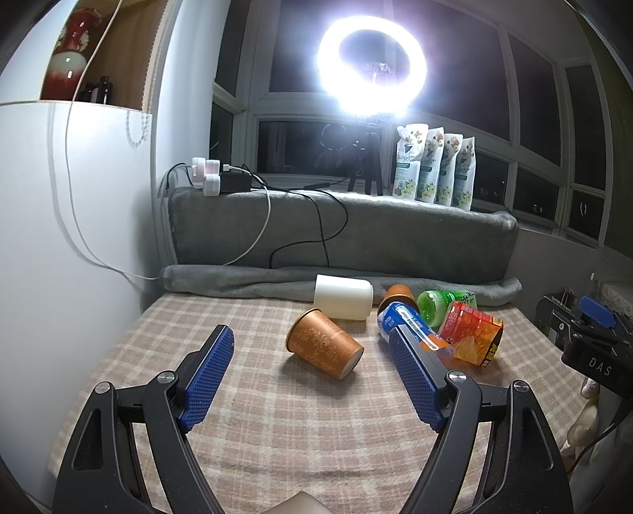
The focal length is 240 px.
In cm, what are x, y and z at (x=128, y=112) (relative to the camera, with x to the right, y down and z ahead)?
(-36.0, -29.6, 30.3)

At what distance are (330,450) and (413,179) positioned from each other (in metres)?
0.63

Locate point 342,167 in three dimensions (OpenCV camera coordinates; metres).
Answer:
(0.155, -0.501, 1.204)

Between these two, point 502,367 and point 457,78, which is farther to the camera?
point 457,78

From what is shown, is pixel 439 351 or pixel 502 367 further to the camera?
pixel 502 367

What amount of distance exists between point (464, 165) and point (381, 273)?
0.44 m

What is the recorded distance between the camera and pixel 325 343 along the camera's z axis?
285 millimetres

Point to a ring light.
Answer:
[372, 65]

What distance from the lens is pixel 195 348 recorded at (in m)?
0.32

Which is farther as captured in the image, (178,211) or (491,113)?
(491,113)

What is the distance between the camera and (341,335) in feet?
0.97

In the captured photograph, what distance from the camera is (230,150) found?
1.05 meters

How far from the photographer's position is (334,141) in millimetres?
1140

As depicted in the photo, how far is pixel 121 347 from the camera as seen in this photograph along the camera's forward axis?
0.923ft

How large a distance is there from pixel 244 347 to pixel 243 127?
1.08m

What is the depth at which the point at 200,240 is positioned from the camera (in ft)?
1.59

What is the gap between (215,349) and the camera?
9.3 cm

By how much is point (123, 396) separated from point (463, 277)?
0.62 meters
